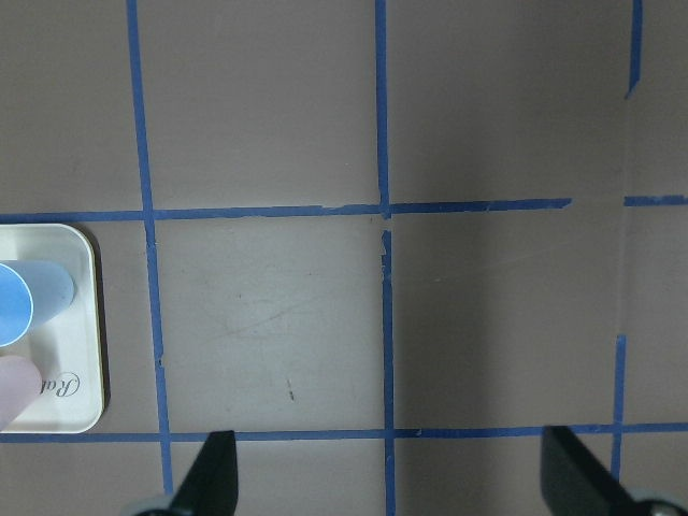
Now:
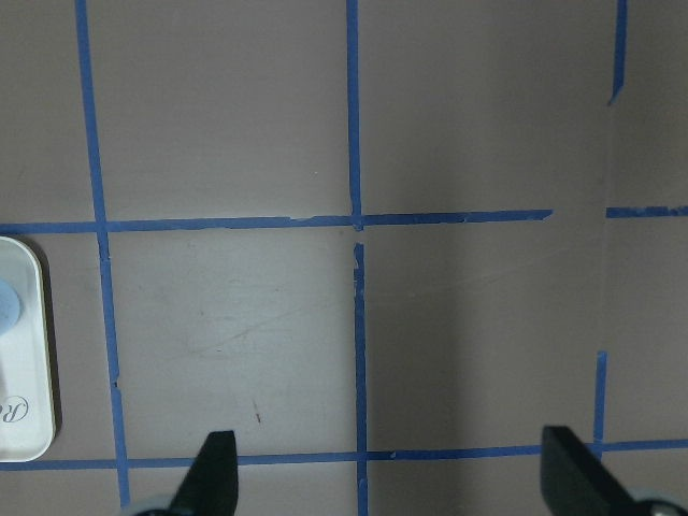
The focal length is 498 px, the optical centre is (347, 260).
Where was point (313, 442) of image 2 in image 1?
[343, 419]
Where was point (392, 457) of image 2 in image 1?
[418, 435]
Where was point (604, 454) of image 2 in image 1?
[624, 436]
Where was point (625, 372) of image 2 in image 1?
[643, 355]
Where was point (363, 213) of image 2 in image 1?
[391, 202]
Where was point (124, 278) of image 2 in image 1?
[168, 263]
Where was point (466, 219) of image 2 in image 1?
[488, 208]
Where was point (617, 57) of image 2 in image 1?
[634, 53]
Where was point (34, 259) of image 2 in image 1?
[88, 245]
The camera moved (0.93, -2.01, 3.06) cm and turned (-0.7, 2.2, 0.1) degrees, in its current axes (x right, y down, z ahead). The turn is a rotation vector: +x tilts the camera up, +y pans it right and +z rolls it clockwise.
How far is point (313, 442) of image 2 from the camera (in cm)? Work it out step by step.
Same point in image 1: (343, 419)
Lens distortion: small
With the camera's turn undone = (343, 419) rotated by (0.7, -2.2, -0.1) degrees = (324, 413)
Disparity in y = 413 − 442 = -29 px
Pixels from centre = 413 − 260 = 153 px
Depth = (focal length × move down − pixels from centre × move ahead) ÷ disparity = (498 × (-2.01) − 153 × 3.06) ÷ (-29) = (-1000.98 − 468.18) ÷ (-29) = -1469.16 ÷ (-29) = 50.7 cm
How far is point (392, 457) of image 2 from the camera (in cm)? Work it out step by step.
Same point in image 1: (418, 435)
Lens distortion: small
With the camera's turn undone = (418, 435) rotated by (0.7, -2.2, -0.1) degrees = (399, 427)
Disparity in y = 427 − 457 = -30 px
Pixels from centre = 427 − 260 = 167 px
Depth = (focal length × move down − pixels from centre × move ahead) ÷ disparity = (498 × (-2.01) − 167 × 3.06) ÷ (-30) = (-1000.98 − 511.02) ÷ (-30) = -1512 ÷ (-30) = 50.4 cm
